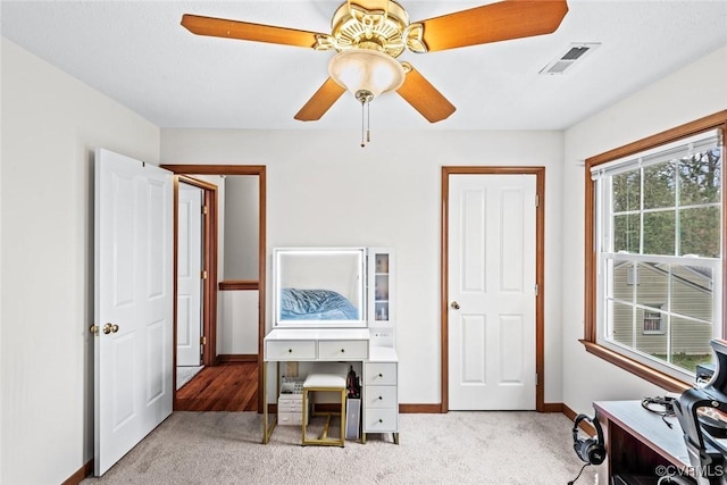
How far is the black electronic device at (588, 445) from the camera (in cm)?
198.8
